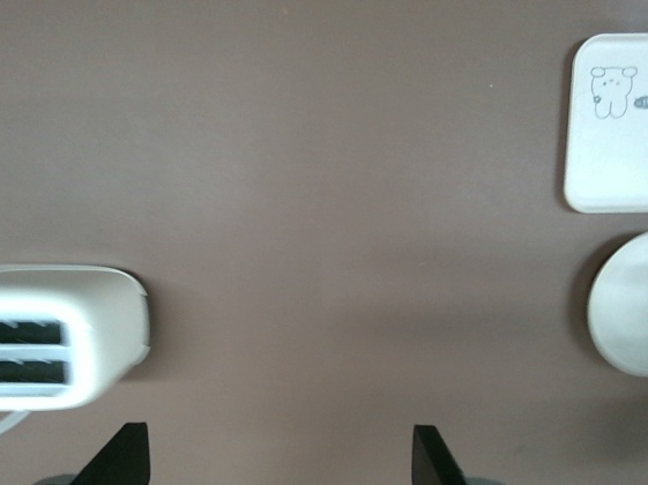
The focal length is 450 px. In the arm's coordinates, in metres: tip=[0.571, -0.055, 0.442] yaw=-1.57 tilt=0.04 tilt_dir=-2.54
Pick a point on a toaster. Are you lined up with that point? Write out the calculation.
Toaster: pixel (39, 351)
Spot straight below the gripper: (293, 287)
Offset right in the image ≈ -0.280 m
Offset up in the image ≈ -0.048 m
Image right, in the arm's axes = (cos(yaw), sin(yaw)) = (cos(-1.57), sin(-1.57)) = (0.001, -1.000)
Image up, in the arm's axes = (-sin(yaw), cos(yaw)) = (1.000, 0.001)
Move = offset right × image right + offset up × image up = -0.280 × (0.001, -1.000) + (-0.048) × (1.000, 0.001) = (-0.048, 0.280) m
Target = tip + move = (0.571, -0.055) + (-0.048, 0.280) = (0.523, 0.225) m
Distance to move = √((-0.048)² + 0.280²) = 0.284 m
Lined up (within 0.02 m)? 0.284 ≥ 0.02, so no
